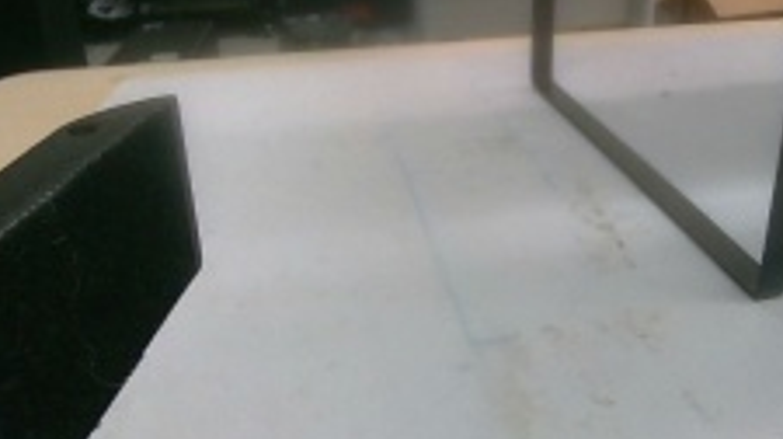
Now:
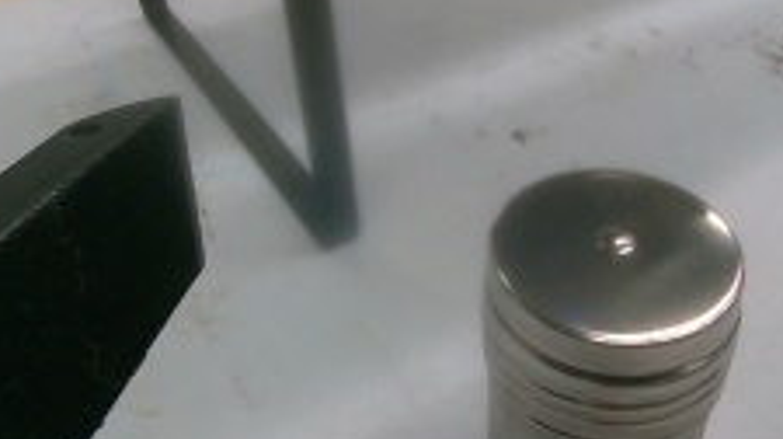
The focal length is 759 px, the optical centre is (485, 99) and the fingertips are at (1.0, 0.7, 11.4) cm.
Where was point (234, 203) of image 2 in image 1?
[649, 242]
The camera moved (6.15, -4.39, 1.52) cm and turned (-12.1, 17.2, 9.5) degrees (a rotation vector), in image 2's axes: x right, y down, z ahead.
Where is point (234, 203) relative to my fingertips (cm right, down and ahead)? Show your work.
Same point in image 1: (649, 242)
Lens distortion: small
With the camera's turn undone = (649, 242) rotated by (12.1, -17.2, -9.5) degrees = (425, 69)
Disparity in x = 425 - 234 = 191 px
Pixels from centre = 425 - 485 = -60 px
Depth = (focal length * move right - pixels from centre * move ahead) / disparity = (759 * 6.15 - (-60) * 1.52) / 191 = (4667.85 - (-91.2)) / 191 = 4759.05 / 191 = 24.9 cm
Right of the camera = (x - centre x) * depth / focal length = (234 - 485) * 24.9 / 759 = -8.2 cm
Down from the camera = (y - centre y) * depth / focal length = (203 - 99) * 24.9 / 759 = 3.4 cm
From the fingertips = (right, down, depth) - fingertips = (-8.2, 3.4, 24.9) - (1.0, 0.7, 11.4) = (-9.2, 2.7, 13.5) cm
Would the fingertips close on that exact spot? no
